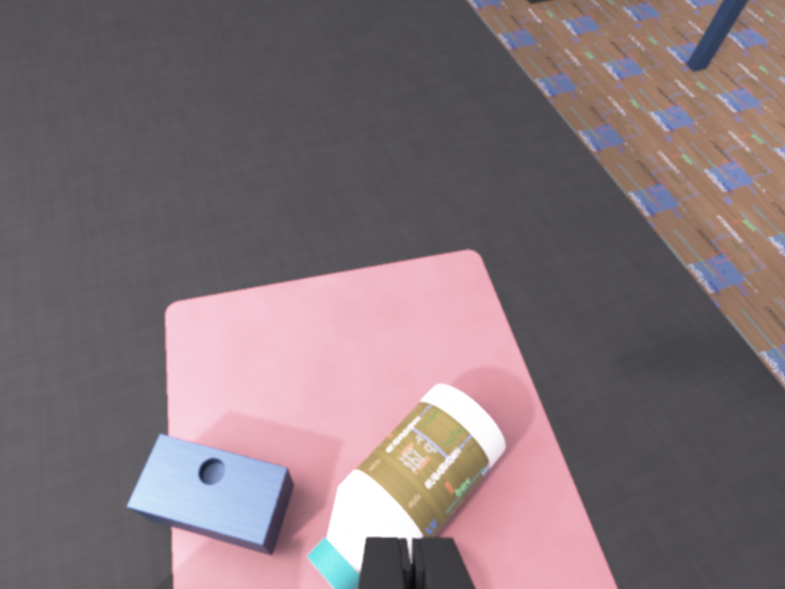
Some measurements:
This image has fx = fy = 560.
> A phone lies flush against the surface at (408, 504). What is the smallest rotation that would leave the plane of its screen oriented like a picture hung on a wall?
71 degrees
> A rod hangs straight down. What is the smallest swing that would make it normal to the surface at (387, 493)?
6 degrees
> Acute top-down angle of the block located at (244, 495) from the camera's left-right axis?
13 degrees
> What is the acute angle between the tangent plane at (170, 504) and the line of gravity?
90 degrees
